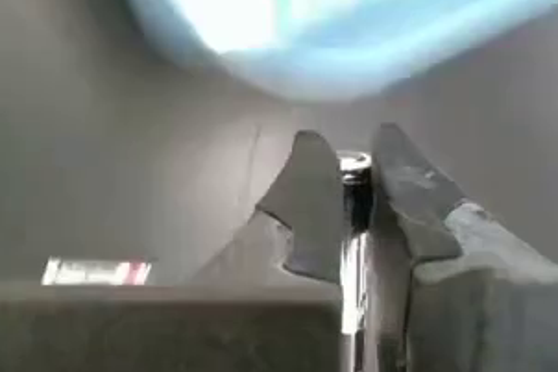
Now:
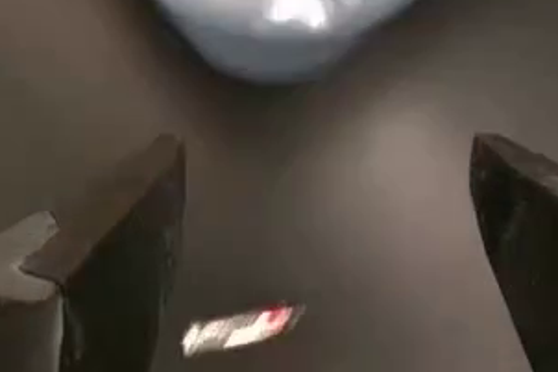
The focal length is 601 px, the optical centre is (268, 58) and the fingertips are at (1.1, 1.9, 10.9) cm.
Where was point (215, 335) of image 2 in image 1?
[76, 274]
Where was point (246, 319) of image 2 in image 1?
[102, 266]
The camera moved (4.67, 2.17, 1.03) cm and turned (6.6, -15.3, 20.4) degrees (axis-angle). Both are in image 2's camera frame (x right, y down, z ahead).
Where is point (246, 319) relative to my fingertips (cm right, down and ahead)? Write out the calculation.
In image 1: (102, 266)
Lens distortion: small
Without the rotation = (102, 266) rotated by (-6.6, 15.3, -20.4) degrees = (356, 359)
Shift in x = 356 - 246 = 110 px
Pixels from centre = 356 - 268 = 88 px
Depth = (focal length · move right - pixels from centre · move ahead) / shift = (601 · 4.67 - 88 · 1.03) / 110 = (2806.67 - 90.64) / 110 = 2716.03 / 110 = 24.7 cm
Right of the camera = (x - centre x) · depth / focal length = (246 - 268) · 24.7 / 601 = -0.9 cm
Down from the camera = (y - centre y) · depth / focal length = (319 - 58) · 24.7 / 601 = 10.7 cm
Offset = (right, down, depth) - fingertips = (-0.9, 10.7, 24.7) - (1.1, 1.9, 10.9) = (-2.0, 8.8, 13.8) cm
Between the fingers? no
